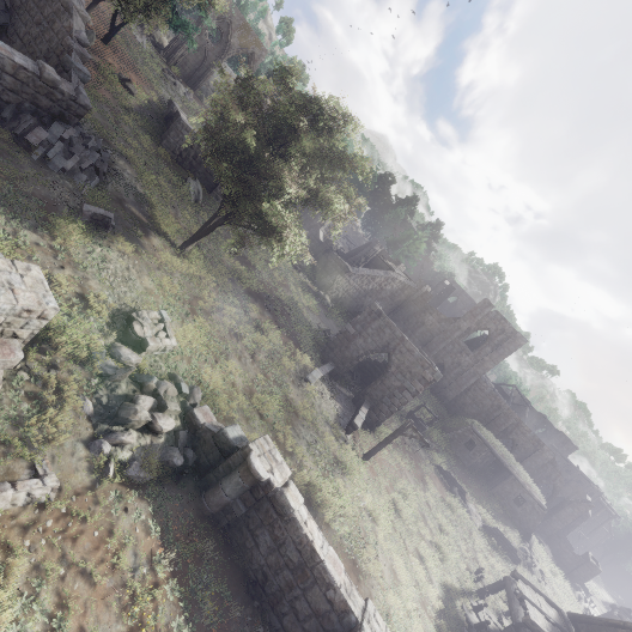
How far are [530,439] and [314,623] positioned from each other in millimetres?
39132

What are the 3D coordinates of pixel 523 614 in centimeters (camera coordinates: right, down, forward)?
(900, 1299, 1820)

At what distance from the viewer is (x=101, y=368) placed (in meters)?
9.81

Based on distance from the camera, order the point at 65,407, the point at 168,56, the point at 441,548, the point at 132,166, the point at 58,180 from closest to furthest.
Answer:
the point at 65,407 → the point at 58,180 → the point at 132,166 → the point at 441,548 → the point at 168,56

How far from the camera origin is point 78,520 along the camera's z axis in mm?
7408

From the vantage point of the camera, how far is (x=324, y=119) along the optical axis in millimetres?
14607

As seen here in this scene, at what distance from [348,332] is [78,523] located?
19.2 meters

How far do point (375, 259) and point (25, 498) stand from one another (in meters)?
46.4

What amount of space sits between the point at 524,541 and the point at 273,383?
90.1 ft

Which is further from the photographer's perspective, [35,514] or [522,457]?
[522,457]

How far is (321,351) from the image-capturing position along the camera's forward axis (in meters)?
25.5

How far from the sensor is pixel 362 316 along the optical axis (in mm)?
24915

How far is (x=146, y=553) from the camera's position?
8.20 metres

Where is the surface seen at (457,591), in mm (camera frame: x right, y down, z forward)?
(6924, 13567, 20282)

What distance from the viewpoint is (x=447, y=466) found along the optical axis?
3251 cm

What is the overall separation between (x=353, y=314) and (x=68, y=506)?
3608 cm

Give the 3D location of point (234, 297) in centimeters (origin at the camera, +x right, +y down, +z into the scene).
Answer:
(-440, -103, 2009)

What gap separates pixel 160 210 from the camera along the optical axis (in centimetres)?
1862

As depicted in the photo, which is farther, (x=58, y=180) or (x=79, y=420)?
(x=58, y=180)

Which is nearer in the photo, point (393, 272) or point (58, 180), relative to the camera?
point (58, 180)

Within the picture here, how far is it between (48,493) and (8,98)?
13616mm

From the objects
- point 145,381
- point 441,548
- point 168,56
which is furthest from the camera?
point 168,56

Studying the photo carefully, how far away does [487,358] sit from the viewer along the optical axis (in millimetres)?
42291
